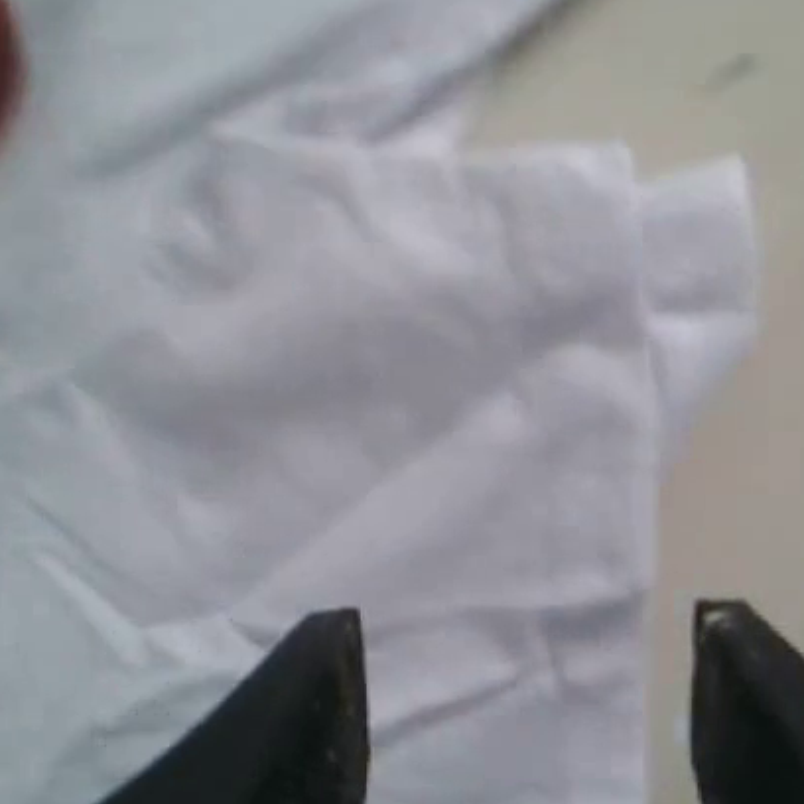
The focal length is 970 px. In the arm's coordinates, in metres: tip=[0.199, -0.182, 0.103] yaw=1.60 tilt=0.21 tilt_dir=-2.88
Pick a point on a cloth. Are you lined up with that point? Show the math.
Cloth: pixel (247, 359)
Spot straight below the gripper: (541, 476)
Gap right in the picture ~ -0.072 m
Gap up in the picture ~ 0.026 m
Picture right, in the arm's axes = (cos(yaw), sin(yaw)) = (cos(1.60), sin(1.60)) = (-0.029, 1.000)
Picture up, in the arm's axes = (-sin(yaw), cos(yaw)) = (-1.000, -0.029)
Move = gap right * picture right + gap up * picture up = -0.072 * (-0.029, 1.000) + 0.026 * (-1.000, -0.029) = (-0.024, -0.073) m
Target = tip + move = (0.199, -0.182) + (-0.024, -0.073) = (0.175, -0.255) m
Length of the move = sqrt((-0.024)**2 + (-0.073)**2) = 0.077 m
Lined up (within 0.02 m)? 0.077 >= 0.02, so no
